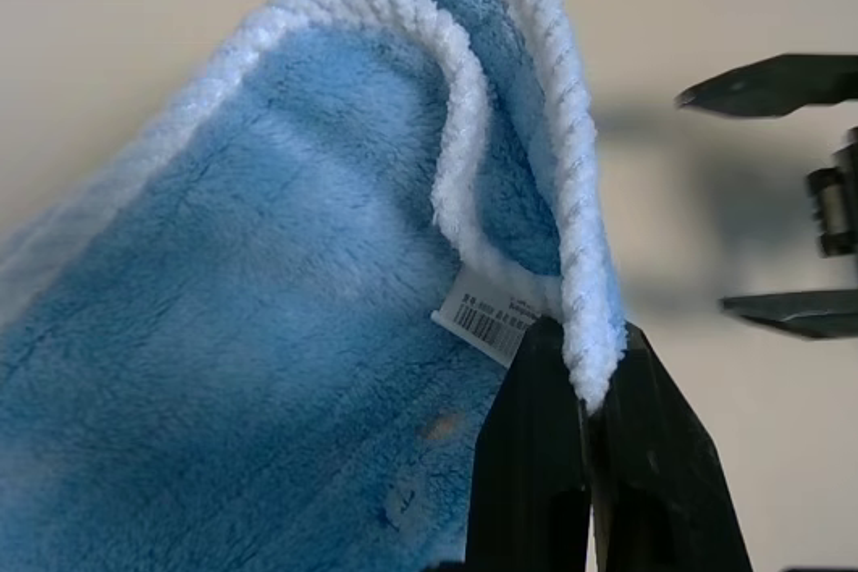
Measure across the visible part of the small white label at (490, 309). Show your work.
Physical size: about 1.2 cm
Edges: (469, 342), (502, 291)
Size in pixels = sqrt((502 - 469)^2 + (342 - 291)^2) = 61 px
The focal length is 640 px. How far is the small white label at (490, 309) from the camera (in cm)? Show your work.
Distance = focal length * physical size / size in pixels = 640 * 1.2 / 61 = 12.6 cm
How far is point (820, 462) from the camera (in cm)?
28.0
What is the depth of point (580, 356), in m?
0.092
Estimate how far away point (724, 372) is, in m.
0.270
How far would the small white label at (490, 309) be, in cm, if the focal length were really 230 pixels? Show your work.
Distance = focal length * physical size / size in pixels = 230 * 1.2 / 61 = 4.5 cm
